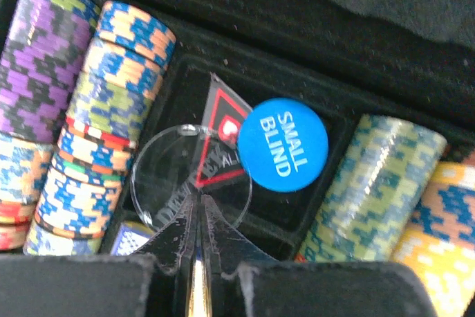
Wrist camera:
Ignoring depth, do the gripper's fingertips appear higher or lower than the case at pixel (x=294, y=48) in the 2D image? lower
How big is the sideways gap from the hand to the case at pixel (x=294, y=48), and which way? right by 0.046 meters
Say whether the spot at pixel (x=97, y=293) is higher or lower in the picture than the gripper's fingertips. lower
